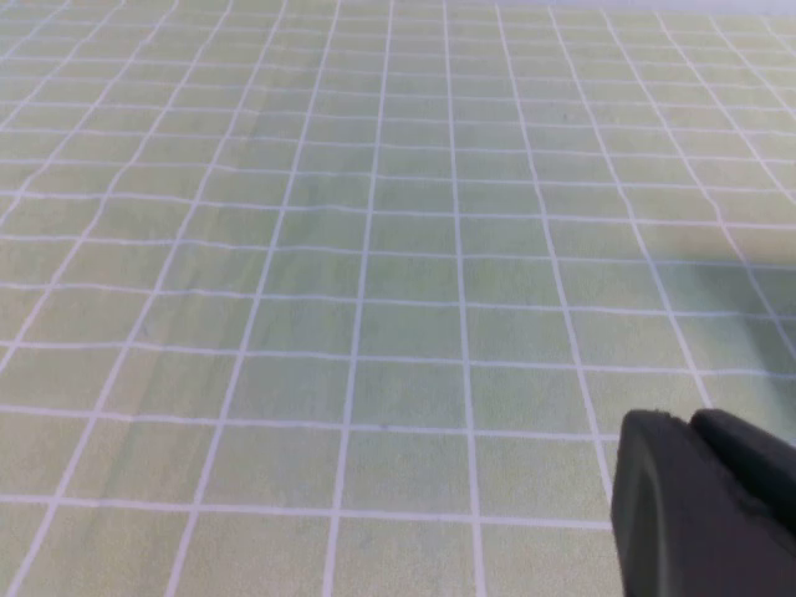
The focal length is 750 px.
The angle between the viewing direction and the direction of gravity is 52°.
